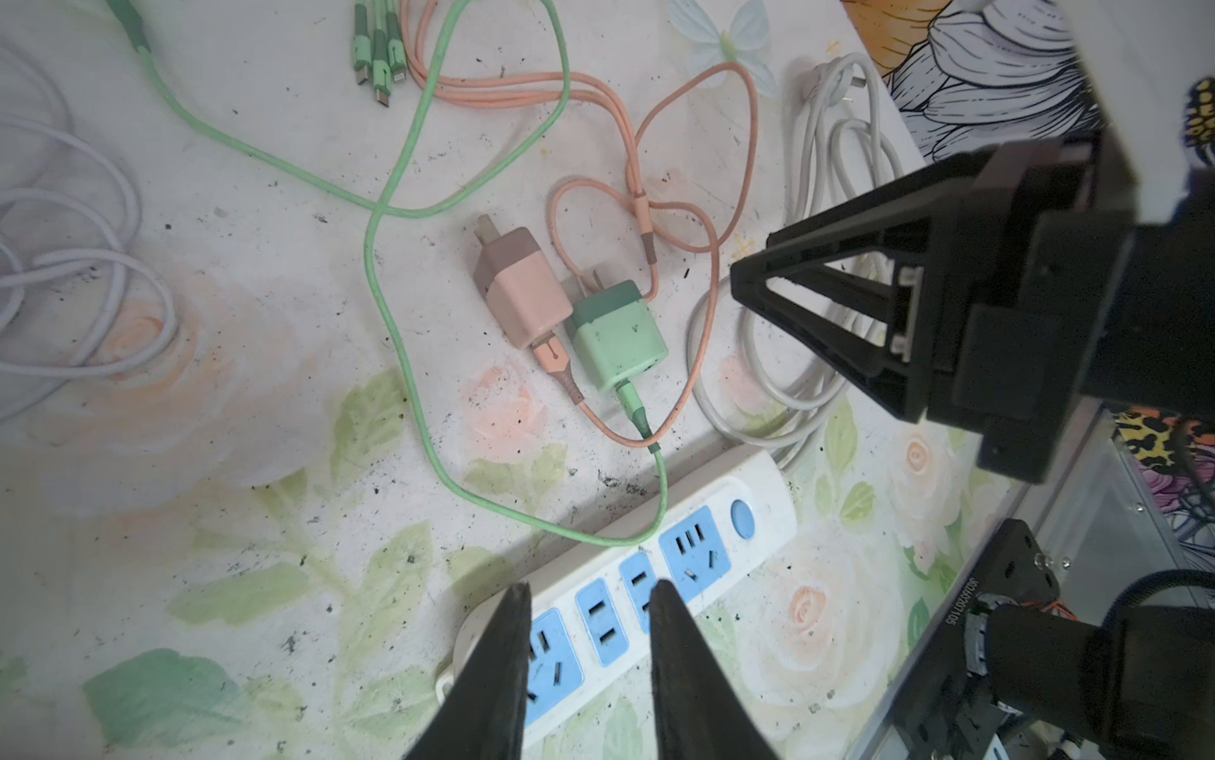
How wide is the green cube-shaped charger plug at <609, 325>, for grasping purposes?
4.5 cm wide.
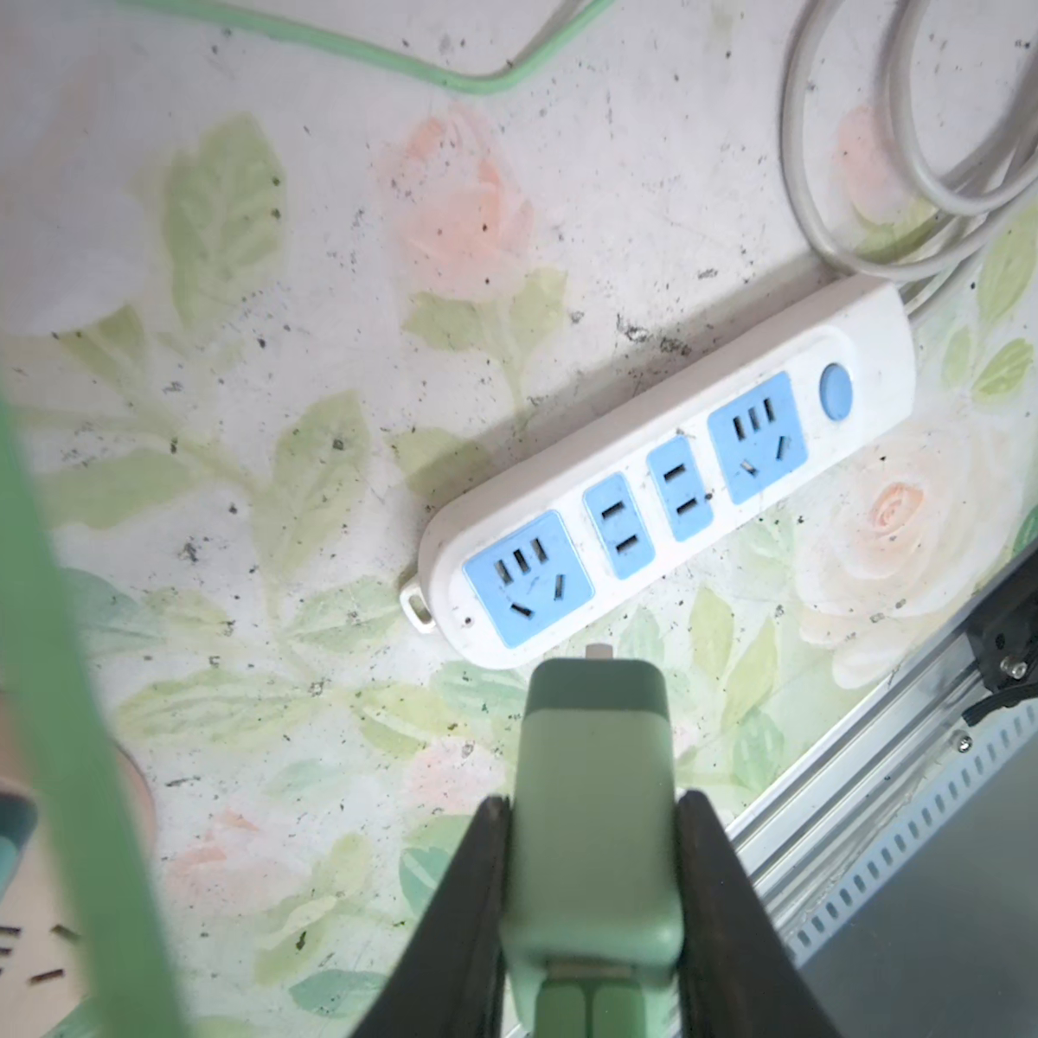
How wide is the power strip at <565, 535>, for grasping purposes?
5.5 cm wide.
